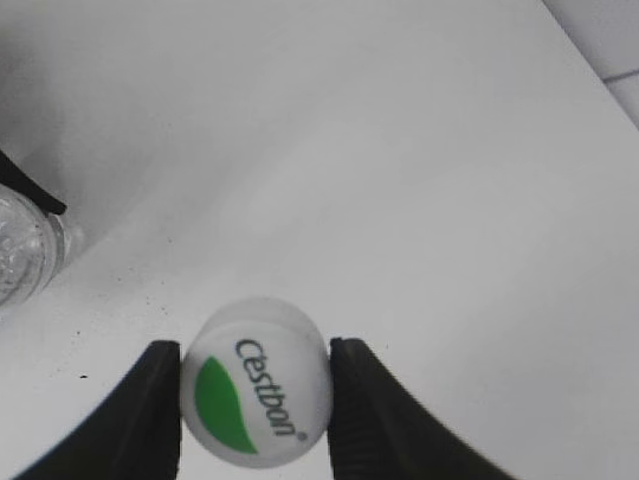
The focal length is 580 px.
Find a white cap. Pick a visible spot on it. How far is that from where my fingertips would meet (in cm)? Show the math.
Where the fingertips would meet: at (257, 384), depth: about 12.1 cm
White cap: at (256, 376), depth: about 11.0 cm
Forward = object depth - fingertip depth = 11.0 - 12.1 = -1.1 cm
Right of the fingertips: about 0.0 cm
Down from the fingertips: about -0.4 cm
Total distance = sqrt(forward^2 + right^2 + down^2) = sqrt((-1.1)^2 + 0.0^2 + (-0.4)^2) = 1.2 cm
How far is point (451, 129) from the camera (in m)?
0.385
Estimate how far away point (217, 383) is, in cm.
11.1
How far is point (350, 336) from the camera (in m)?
0.379
